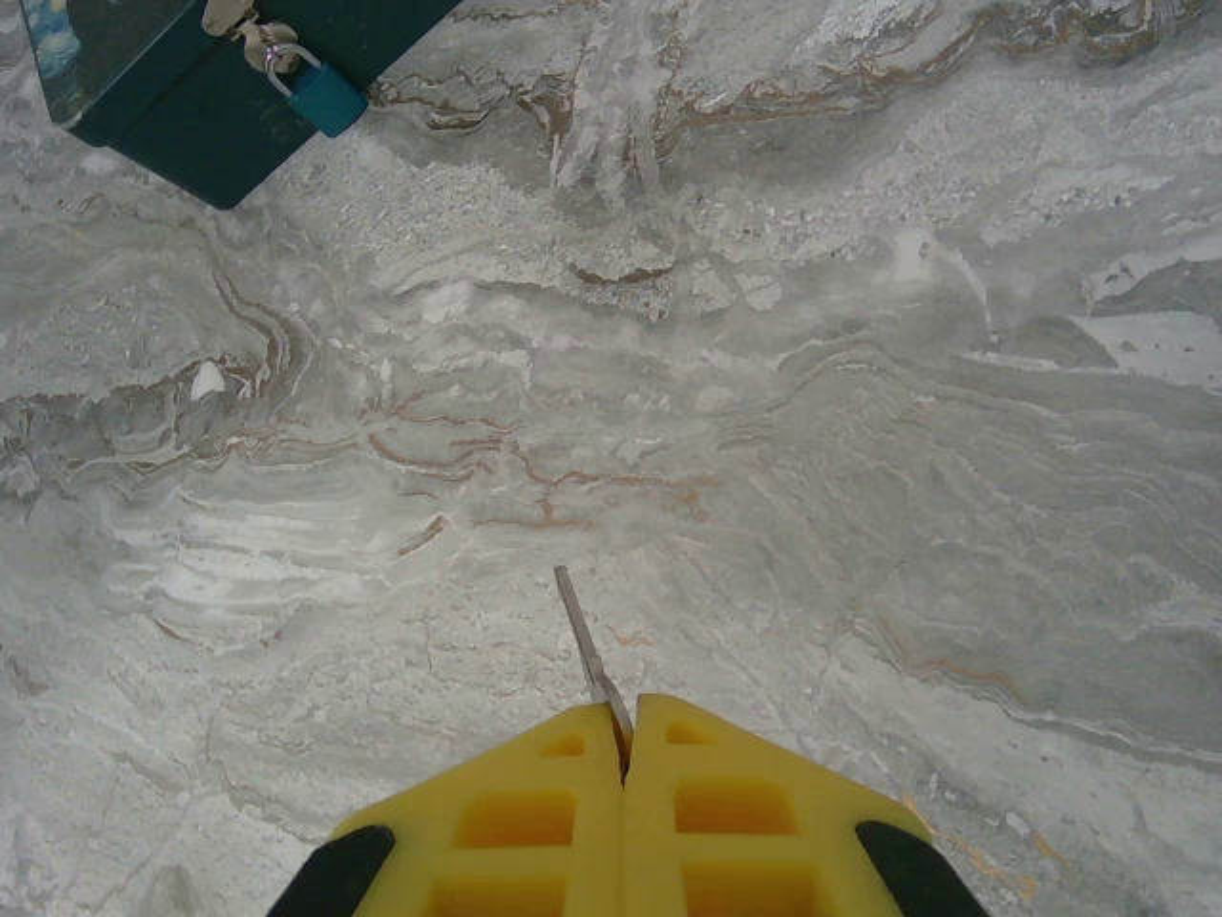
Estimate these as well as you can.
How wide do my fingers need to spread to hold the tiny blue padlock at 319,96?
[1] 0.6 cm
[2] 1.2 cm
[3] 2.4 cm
[3]
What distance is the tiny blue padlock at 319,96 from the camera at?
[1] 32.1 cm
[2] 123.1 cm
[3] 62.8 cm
[1]
